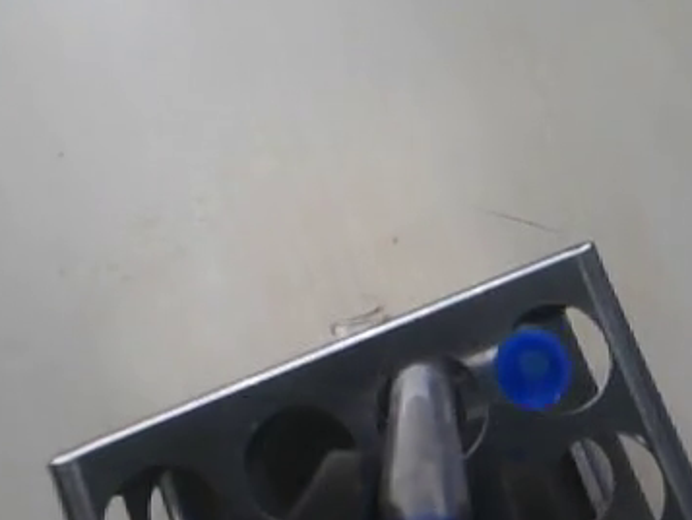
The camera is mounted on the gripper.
Between the seated tube at (532,367) and point (373,57), which is nearer the lens?
=> The seated tube at (532,367) is closer to the camera.
Give me the range from the camera to point (274,59).
=> Around 282 mm.
What's the depth to point (62,478)?
=> It's 172 mm away.
